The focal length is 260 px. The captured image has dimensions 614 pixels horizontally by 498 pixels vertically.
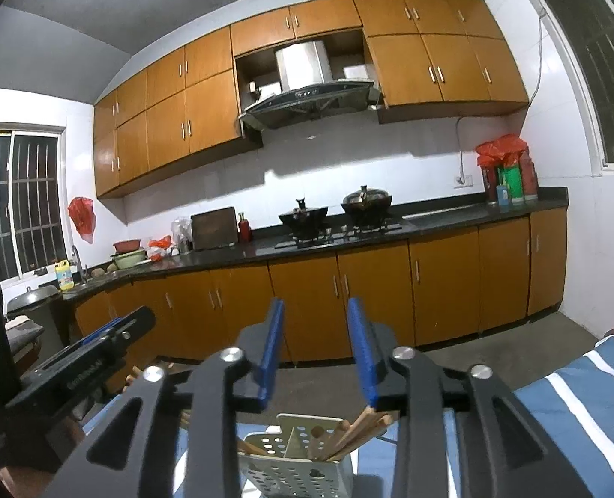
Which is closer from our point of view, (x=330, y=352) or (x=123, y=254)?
(x=330, y=352)

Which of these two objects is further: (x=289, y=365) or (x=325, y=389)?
(x=289, y=365)

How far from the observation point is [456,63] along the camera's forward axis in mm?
1173

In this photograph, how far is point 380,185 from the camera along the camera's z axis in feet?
5.841

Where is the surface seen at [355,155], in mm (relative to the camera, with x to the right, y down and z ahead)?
(343, -667, 1775)

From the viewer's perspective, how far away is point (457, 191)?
167.8cm

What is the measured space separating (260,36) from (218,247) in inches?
63.58

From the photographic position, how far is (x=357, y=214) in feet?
5.016

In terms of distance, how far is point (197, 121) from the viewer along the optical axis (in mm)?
1544

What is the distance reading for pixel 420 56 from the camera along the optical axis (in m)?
1.214

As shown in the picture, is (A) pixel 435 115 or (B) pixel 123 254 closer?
(A) pixel 435 115

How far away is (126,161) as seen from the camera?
171.0 cm

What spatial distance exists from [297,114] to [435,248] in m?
1.210

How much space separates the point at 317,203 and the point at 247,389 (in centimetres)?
185.1

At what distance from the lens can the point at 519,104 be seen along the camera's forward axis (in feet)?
3.831

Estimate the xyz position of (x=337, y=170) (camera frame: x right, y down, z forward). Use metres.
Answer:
(0.218, -0.561, 1.815)

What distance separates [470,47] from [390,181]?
1.202 m

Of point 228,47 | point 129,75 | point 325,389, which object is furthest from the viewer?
point 129,75

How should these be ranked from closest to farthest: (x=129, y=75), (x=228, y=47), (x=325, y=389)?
(x=325, y=389), (x=228, y=47), (x=129, y=75)

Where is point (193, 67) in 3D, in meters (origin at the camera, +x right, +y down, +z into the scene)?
(-0.857, -1.329, 1.469)

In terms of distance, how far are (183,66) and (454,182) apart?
2.230 meters

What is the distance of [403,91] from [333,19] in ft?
2.338

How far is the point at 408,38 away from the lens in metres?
1.195
